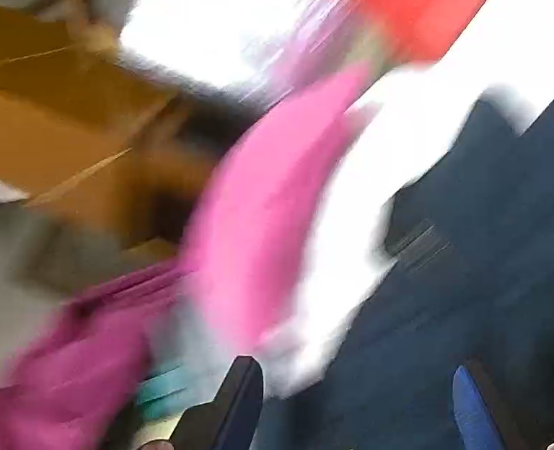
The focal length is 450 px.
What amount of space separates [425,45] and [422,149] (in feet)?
0.75

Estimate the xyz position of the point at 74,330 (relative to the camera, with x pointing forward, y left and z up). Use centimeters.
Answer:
(84.9, 43.4, -21.3)

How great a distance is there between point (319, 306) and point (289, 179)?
0.675 feet

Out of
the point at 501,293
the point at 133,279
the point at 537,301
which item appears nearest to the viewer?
the point at 537,301

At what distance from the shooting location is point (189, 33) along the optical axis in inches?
37.08

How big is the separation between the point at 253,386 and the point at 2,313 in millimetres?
4616

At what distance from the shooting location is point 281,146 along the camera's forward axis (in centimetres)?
58.0

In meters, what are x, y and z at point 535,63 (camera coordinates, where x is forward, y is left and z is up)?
(0.324, -0.222, 0.147)

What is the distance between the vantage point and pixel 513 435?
0.07 metres

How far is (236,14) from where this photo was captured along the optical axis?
0.89 metres

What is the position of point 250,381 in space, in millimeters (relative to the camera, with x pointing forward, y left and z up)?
(105, 7, -38)

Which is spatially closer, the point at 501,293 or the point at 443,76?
the point at 501,293

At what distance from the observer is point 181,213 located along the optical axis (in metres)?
1.08

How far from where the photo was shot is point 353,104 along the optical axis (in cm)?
53.1

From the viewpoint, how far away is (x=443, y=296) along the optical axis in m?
0.30

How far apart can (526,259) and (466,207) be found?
0.248 ft

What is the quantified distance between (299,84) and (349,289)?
0.59m

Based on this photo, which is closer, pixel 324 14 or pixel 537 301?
pixel 537 301

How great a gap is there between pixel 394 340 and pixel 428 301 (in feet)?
0.17

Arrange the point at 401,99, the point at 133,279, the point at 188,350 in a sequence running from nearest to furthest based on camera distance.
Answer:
1. the point at 401,99
2. the point at 188,350
3. the point at 133,279

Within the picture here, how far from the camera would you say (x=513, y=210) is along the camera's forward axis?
0.25m

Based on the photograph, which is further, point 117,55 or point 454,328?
point 117,55

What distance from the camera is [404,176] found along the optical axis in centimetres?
51.2
